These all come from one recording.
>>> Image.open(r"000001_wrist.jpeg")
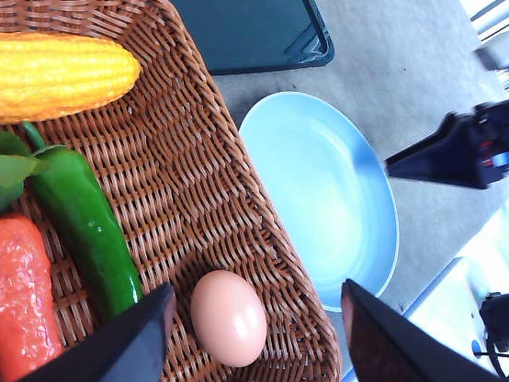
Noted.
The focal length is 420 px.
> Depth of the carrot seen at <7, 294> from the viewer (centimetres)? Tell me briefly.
18.7 centimetres.
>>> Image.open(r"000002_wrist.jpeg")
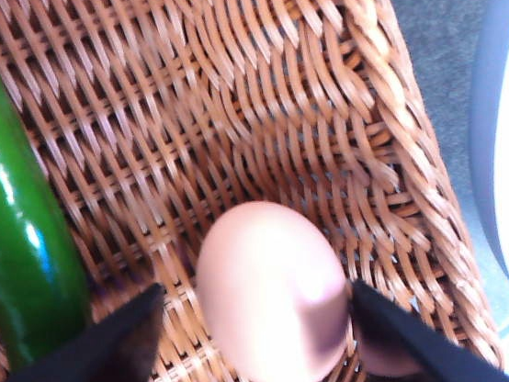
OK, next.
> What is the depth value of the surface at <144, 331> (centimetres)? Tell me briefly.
I'd say 10.4 centimetres.
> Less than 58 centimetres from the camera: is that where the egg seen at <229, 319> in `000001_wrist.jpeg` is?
Yes.
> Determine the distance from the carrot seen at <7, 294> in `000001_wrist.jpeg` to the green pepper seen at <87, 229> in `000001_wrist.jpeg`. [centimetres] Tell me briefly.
I'd say 4.7 centimetres.
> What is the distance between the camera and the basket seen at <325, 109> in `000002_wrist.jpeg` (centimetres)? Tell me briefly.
Close to 11.6 centimetres.
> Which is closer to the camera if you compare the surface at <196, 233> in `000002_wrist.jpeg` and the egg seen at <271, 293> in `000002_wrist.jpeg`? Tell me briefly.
The egg seen at <271, 293> in `000002_wrist.jpeg` is nearer the lens.
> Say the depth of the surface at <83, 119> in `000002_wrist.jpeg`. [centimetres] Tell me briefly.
Estimated at 12.5 centimetres.
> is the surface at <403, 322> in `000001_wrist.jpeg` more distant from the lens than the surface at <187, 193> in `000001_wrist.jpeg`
No.
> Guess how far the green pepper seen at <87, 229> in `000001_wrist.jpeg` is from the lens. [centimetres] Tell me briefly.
About 22.2 centimetres from the camera.
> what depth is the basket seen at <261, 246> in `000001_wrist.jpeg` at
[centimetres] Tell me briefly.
That's 27.5 centimetres.
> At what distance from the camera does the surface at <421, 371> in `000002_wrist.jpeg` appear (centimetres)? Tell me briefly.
Roughly 8.0 centimetres.
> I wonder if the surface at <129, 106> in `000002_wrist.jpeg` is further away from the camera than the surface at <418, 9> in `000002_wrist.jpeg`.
No.
